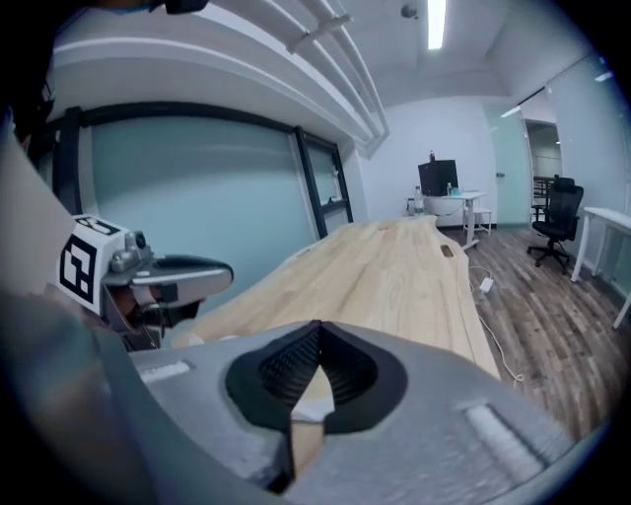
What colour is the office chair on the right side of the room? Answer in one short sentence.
The office chair is black.
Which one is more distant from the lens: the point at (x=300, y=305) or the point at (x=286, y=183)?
point at (x=286, y=183)
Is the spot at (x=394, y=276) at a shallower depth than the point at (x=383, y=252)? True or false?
true
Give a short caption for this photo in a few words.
Gripper view of a bright office room
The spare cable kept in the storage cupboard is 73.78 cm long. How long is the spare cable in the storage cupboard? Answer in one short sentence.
The spare cable is 73.78 cm long.
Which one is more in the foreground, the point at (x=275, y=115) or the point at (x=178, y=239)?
point at (x=178, y=239)
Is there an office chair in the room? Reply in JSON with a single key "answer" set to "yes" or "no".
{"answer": "yes"}
